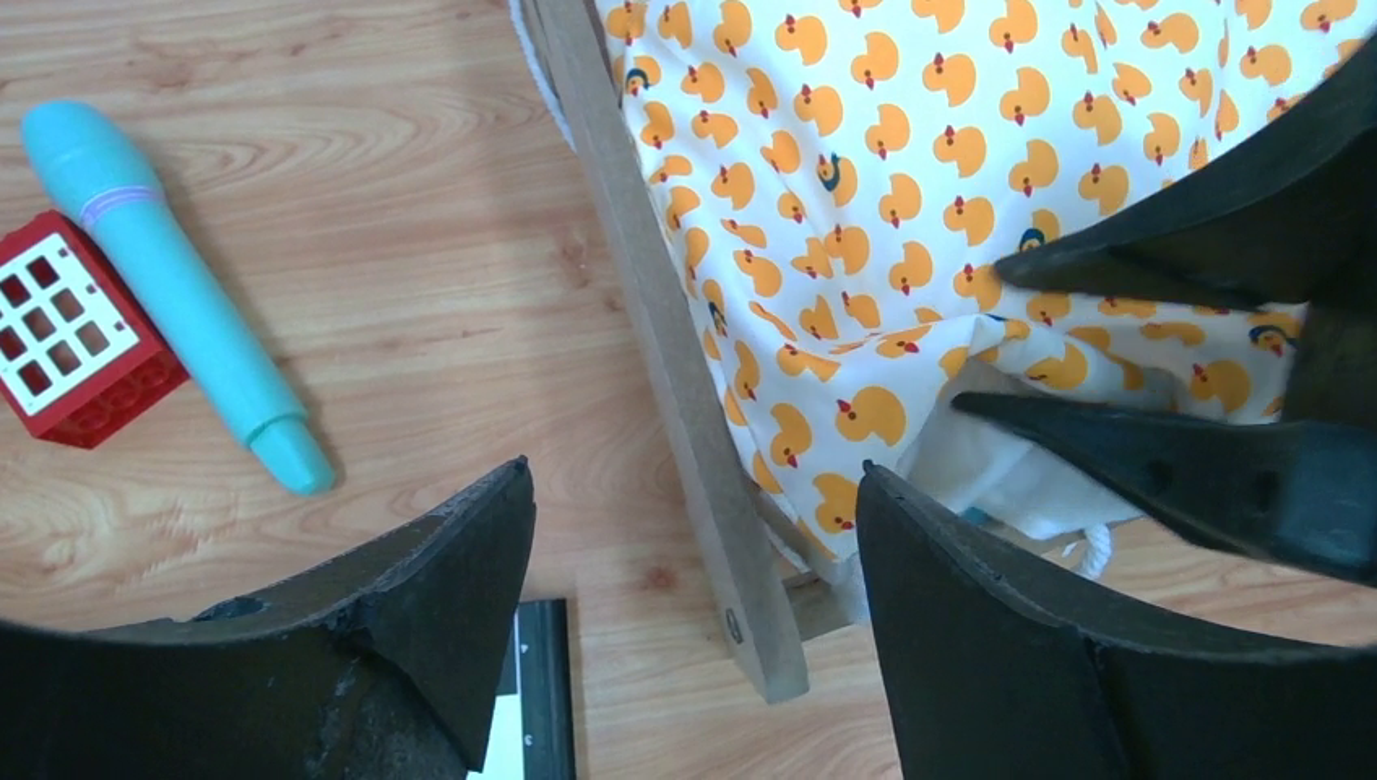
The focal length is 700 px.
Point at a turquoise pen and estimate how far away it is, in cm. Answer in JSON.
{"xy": [93, 169], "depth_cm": 33.1}
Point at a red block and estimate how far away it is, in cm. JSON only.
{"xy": [88, 361], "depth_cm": 31.6}
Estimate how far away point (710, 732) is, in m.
0.317
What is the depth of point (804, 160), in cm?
22.4
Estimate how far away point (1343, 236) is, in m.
0.141
